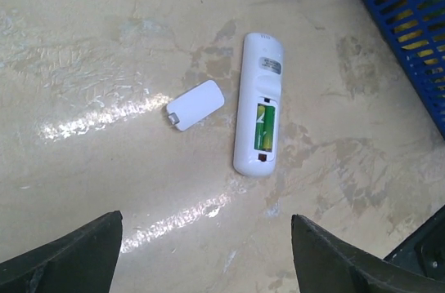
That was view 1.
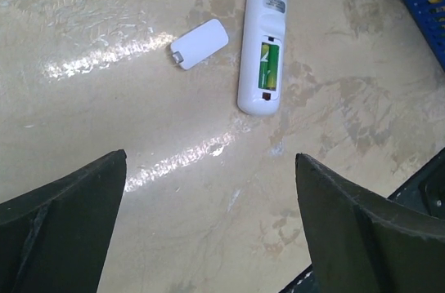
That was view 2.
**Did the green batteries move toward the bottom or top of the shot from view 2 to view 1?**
bottom

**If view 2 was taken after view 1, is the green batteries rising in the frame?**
yes

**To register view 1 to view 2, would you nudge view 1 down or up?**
up

